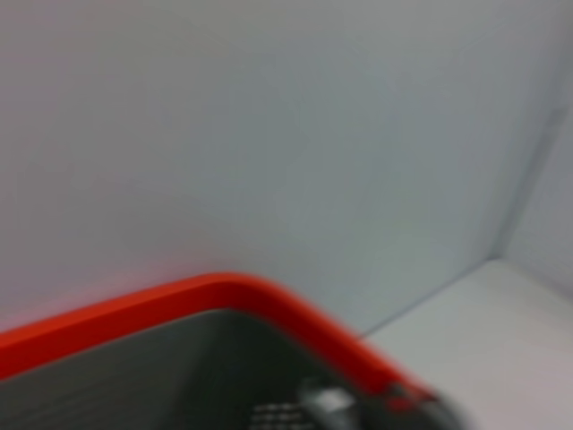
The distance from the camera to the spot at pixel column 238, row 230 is 37 centimetres.
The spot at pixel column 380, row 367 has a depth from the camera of 31 centimetres.
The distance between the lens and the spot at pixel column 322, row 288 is 50 centimetres.
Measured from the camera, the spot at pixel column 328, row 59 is 35 centimetres away.
